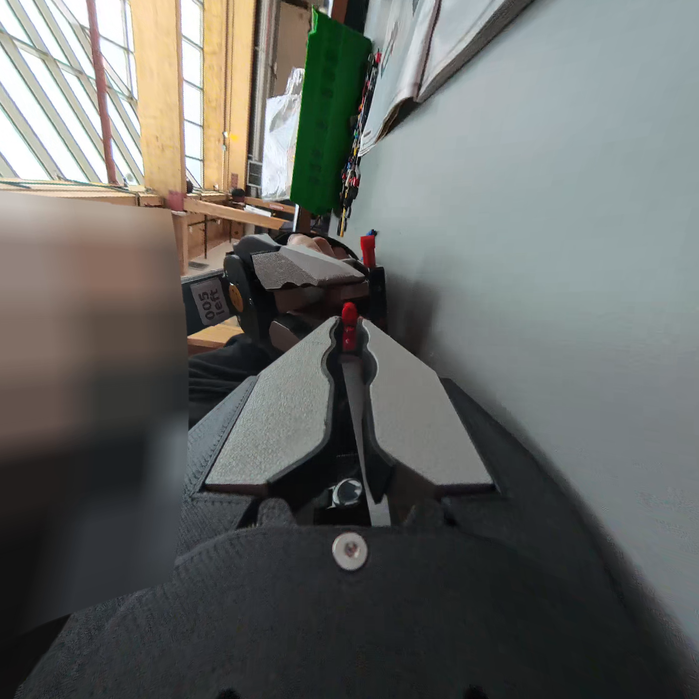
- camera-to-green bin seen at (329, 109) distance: 52 centimetres.
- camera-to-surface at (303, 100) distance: 51 centimetres.
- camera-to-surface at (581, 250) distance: 7 centimetres.
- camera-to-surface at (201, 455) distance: 7 centimetres.
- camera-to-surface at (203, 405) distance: 39 centimetres.
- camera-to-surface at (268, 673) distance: 4 centimetres.
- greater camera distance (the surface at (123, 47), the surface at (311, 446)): The surface at (123, 47).
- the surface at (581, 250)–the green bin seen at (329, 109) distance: 61 centimetres.
